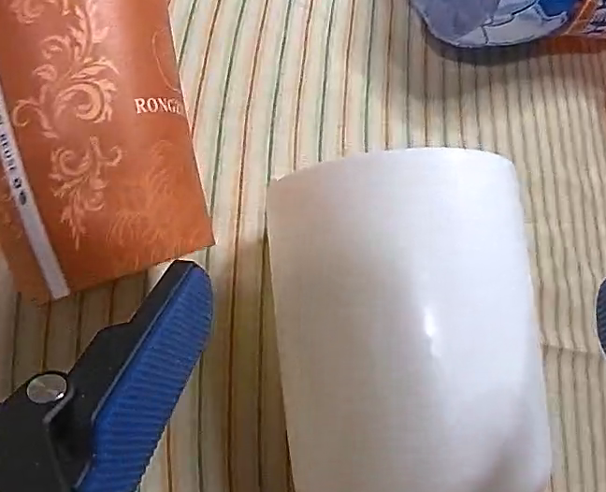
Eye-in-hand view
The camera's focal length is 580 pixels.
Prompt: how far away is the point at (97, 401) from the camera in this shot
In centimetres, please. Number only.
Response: 8.0

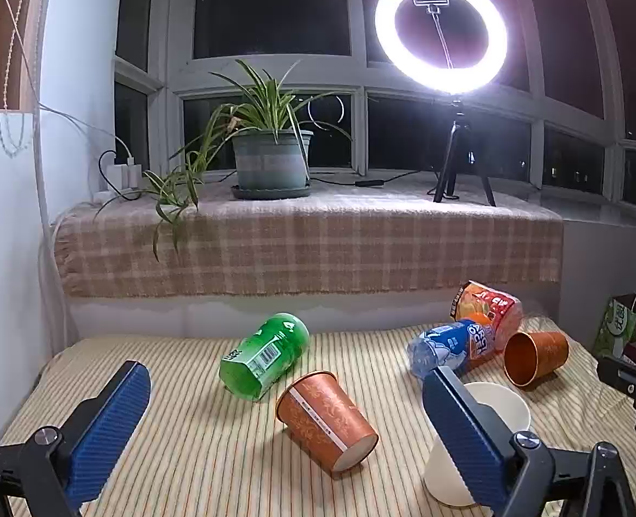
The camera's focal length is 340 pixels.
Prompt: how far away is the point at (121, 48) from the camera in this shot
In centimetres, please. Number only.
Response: 76.0

